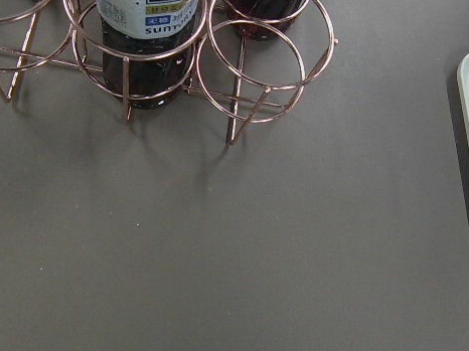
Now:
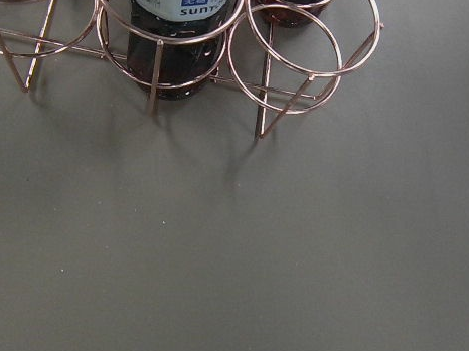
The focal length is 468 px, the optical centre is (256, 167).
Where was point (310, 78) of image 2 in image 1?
[266, 91]
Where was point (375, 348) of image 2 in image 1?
[339, 343]
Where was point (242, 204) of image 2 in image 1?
[212, 207]
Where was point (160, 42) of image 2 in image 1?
[126, 59]
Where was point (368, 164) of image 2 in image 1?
[335, 169]
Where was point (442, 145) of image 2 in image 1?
[406, 150]
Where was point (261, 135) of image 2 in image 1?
[231, 141]
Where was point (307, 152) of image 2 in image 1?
[276, 158]
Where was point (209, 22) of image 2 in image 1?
[175, 39]
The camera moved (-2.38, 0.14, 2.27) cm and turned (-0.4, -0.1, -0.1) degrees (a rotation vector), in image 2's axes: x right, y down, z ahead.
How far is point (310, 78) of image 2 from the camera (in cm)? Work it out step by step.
In image 1: (266, 91)
Lens distortion: small
Without the rotation = (266, 91) rotated by (0.4, 0.1, 0.1) degrees = (267, 88)
Disparity in x = 267 − 310 = -43 px
Pixels from centre = 267 − 256 = 11 px
Depth = (focal length × move right − pixels from centre × move ahead) / disparity = (468 × (-2.38) − 11 × 2.27) / (-43) = (-1113.84 − 24.97) / (-43) = -1138.81 / (-43) = 26.5 cm
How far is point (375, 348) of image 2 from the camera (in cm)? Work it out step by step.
In image 1: (339, 343)
Lens distortion: small
Without the rotation = (339, 343) rotated by (0.4, 0.1, 0.1) degrees = (339, 339)
Disparity in x = 339 − 375 = -36 px
Pixels from centre = 339 − 256 = 83 px
Depth = (focal length × move right − pixels from centre × move ahead) / disparity = (468 × (-2.38) − 83 × 2.27) / (-36) = (-1113.84 − 188.41) / (-36) = -1302.25 / (-36) = 36.2 cm
